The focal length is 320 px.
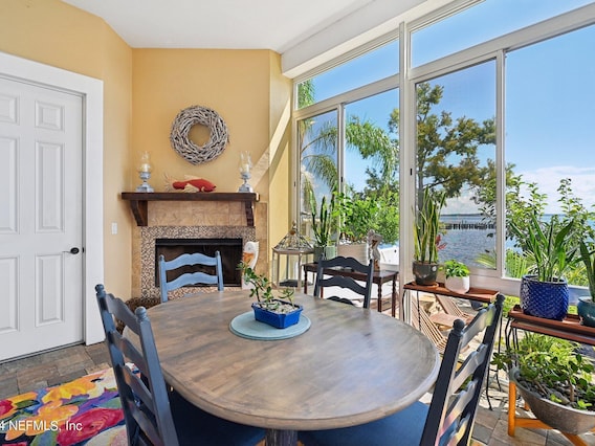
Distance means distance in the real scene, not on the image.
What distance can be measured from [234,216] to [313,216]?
3.22ft

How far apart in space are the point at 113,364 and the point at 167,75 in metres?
3.59

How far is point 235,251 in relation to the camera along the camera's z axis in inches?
153

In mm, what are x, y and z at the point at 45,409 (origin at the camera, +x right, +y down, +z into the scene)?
(-1567, 1163, 2033)

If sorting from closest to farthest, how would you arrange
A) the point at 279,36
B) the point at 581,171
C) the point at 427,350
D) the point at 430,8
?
the point at 427,350 → the point at 581,171 → the point at 430,8 → the point at 279,36

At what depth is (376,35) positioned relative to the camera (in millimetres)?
3056

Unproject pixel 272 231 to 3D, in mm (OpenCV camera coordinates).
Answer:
(-292, 105, 3860)

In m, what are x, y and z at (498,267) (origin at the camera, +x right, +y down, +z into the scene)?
(1.47, 0.32, 2.34)

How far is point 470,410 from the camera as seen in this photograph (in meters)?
1.05

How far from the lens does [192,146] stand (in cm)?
372

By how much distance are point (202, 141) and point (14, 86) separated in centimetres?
167

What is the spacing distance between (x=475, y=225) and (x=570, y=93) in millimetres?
1022

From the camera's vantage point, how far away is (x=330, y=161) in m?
3.63

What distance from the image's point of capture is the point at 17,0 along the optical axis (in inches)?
104

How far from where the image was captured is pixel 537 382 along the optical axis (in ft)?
5.80

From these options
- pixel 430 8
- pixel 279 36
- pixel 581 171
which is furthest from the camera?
pixel 279 36

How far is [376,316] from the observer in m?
1.55

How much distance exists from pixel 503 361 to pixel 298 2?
10.6ft

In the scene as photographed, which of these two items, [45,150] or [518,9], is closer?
[518,9]

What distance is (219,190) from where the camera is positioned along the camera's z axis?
3.79m

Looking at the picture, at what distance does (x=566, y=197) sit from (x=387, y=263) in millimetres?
1437

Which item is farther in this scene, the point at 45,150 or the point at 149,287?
the point at 149,287

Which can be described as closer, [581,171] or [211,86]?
[581,171]
